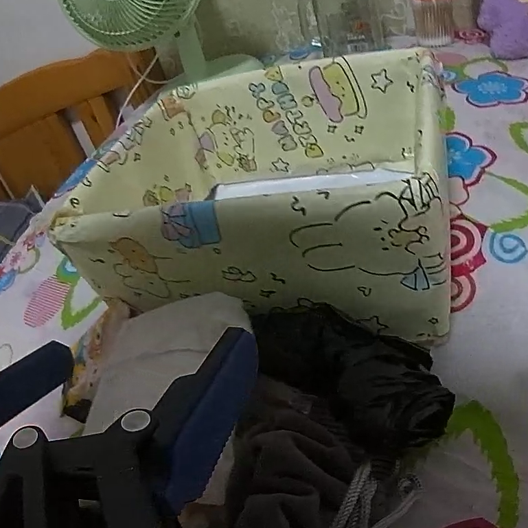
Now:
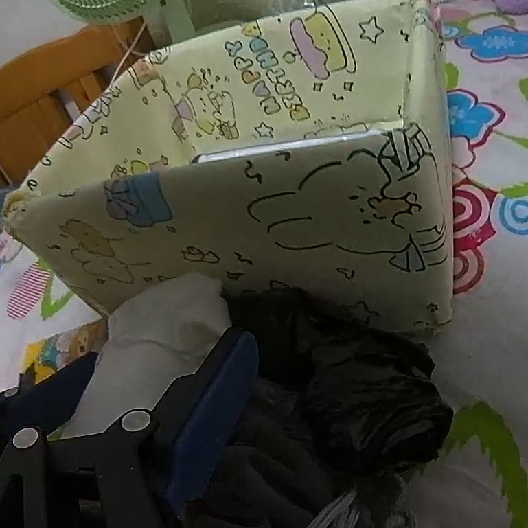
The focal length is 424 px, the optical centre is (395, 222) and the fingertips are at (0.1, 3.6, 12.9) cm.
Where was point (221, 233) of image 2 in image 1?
[261, 255]
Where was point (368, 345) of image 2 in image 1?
[382, 348]
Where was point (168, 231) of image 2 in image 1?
[213, 252]
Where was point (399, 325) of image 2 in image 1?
[405, 336]
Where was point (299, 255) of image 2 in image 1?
[327, 276]
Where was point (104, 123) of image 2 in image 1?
[137, 151]
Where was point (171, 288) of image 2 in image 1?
[199, 302]
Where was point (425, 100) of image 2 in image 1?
[433, 151]
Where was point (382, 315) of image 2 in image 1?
[390, 328]
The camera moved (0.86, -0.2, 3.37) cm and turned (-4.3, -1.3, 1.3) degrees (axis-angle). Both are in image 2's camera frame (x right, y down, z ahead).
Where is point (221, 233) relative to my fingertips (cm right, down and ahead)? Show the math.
Match in image 1: (261, 255)
Lens distortion: too large to triangulate
Estimated depth ≈ 13.3 cm
Right of the camera ≈ -5.8 cm
Down from the camera ≈ 0.4 cm
From the fingertips = (right, down, depth) - fingertips = (-5.8, 0.4, 13.3) - (0.1, 3.6, 12.9) = (-5.9, -3.2, 0.4) cm
Between the fingers? no
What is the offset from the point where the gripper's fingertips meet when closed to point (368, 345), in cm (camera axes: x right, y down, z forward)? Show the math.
Match in image 1: (382, 348)
Lens distortion: small
Corrected for the turn = (382, 348) rotated by (4.3, 1.3, -1.3) degrees = (394, 314)
Shift in y = 314 - 345 = -31 px
Pixels from centre = 314 - 222 = 92 px
Depth = (focal length · move down - pixels from centre · move ahead) / shift = (424 · (-0.2) - 92 · 3.37) / (-31) = (-84.8 - 310.04) / (-31) = -394.84 / (-31) = 12.7 cm
Right of the camera = (x - centre x) · depth / focal length = (368 - 395) · 12.7 / 424 = -0.8 cm
Down from the camera = (y - centre y) · depth / focal length = (345 - 222) · 12.7 / 424 = 3.7 cm
From the fingertips = (right, down, depth) - fingertips = (-0.8, 3.7, 12.7) - (0.1, 3.6, 12.9) = (-0.9, 0.1, -0.2) cm
Between the fingers? yes
